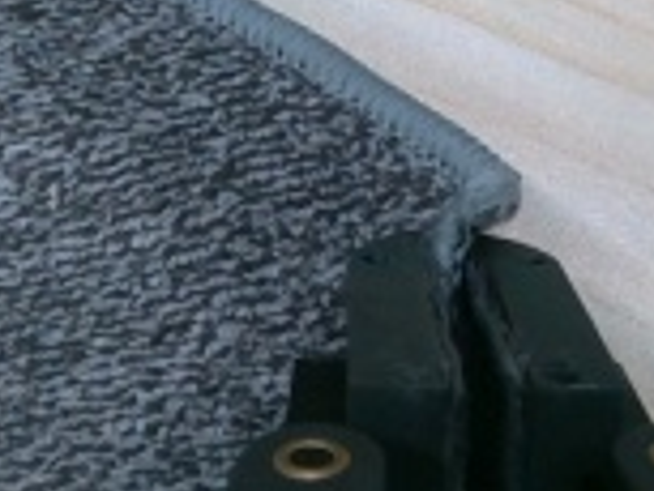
Depth to the spot at (399, 138), please. I need it in centimeters. Round it.
10 cm
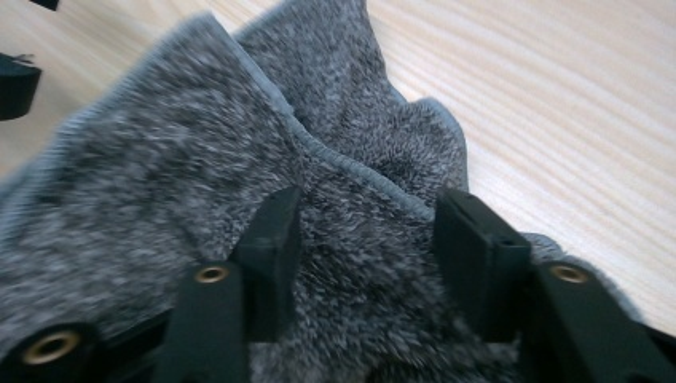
Depth to the cloth at (176, 160), please. I need it in centimeters. Round it.
13 cm
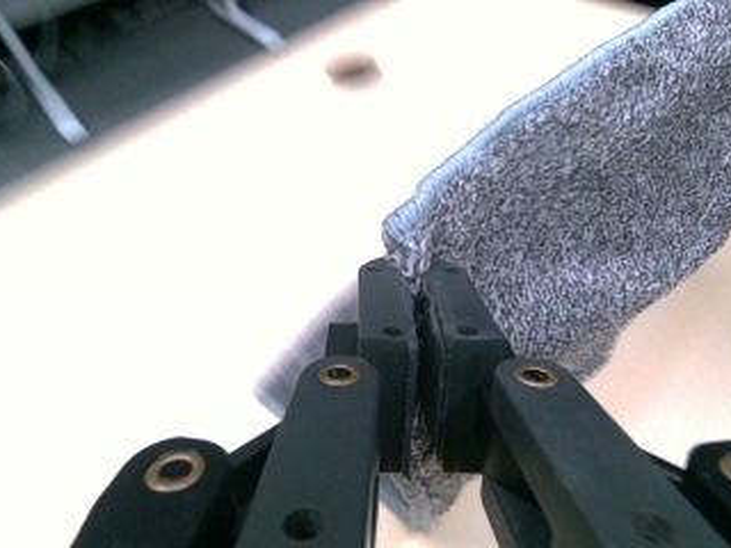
Depth to the grey towel at (611, 195), please. I need it in centimeters. Round it.
17 cm
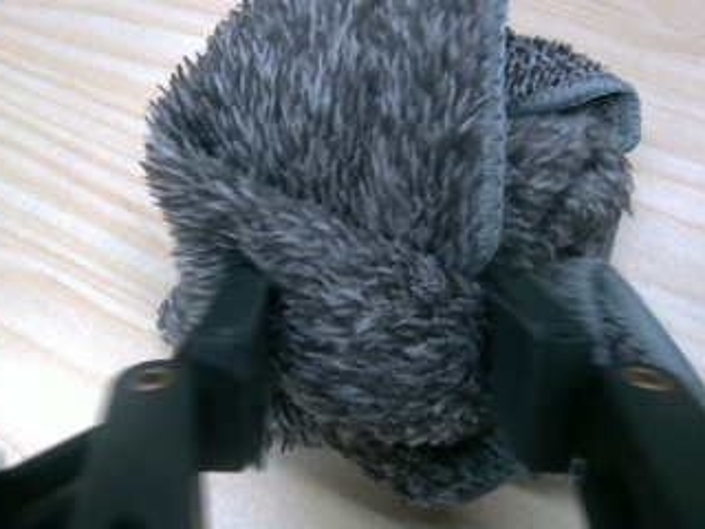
Depth to the crumpled grey fluffy cloth at (382, 199), please. I need it in centimeters. Round it.
9 cm
